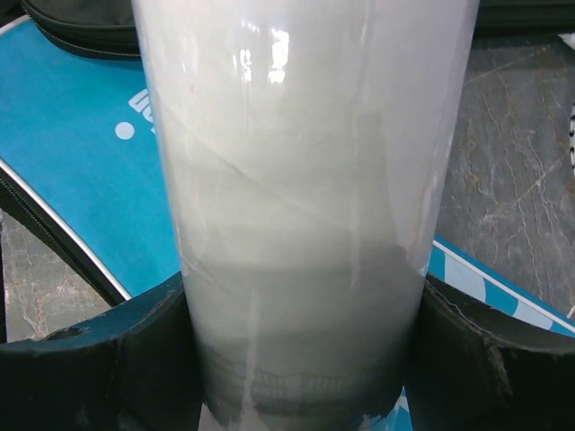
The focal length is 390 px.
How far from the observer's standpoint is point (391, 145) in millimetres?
64

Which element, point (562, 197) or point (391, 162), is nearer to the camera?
point (391, 162)

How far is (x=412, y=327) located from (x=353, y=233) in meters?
0.043

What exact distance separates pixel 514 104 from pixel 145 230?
25.7 cm

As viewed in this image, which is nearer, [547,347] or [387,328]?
[547,347]

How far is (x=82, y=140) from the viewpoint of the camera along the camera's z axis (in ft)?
0.753

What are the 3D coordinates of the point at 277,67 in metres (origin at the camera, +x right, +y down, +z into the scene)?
(-0.001, -0.022, 0.057)

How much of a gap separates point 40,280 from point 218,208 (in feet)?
0.825

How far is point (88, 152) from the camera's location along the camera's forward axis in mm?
229

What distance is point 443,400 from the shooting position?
0.086 meters

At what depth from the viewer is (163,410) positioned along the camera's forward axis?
0.292 feet

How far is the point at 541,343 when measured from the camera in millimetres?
63

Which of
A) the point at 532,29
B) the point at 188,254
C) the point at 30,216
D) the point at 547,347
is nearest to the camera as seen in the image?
the point at 547,347

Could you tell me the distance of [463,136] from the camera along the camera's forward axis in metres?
0.262

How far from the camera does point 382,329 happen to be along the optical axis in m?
0.085

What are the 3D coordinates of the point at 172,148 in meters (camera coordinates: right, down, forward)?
(-0.021, -0.012, 0.072)

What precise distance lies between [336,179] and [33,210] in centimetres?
22.1

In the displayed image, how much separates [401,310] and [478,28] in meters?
0.214

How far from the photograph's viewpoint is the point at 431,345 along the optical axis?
9.4 centimetres

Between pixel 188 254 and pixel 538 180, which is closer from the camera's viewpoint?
pixel 188 254

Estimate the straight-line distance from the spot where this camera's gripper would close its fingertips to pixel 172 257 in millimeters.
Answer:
111

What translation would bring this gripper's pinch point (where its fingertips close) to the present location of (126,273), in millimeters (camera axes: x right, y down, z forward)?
(-98, 16, 76)

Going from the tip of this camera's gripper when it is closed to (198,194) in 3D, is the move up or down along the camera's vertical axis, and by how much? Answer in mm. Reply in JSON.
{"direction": "up", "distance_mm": 21}

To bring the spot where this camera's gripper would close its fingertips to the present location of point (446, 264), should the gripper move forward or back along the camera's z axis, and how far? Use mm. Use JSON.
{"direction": "forward", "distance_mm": 95}

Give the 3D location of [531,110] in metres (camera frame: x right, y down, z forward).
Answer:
(0.171, -0.073, 0.261)

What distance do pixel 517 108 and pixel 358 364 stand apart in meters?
0.252

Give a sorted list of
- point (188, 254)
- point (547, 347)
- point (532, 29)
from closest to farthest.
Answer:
point (547, 347) < point (188, 254) < point (532, 29)
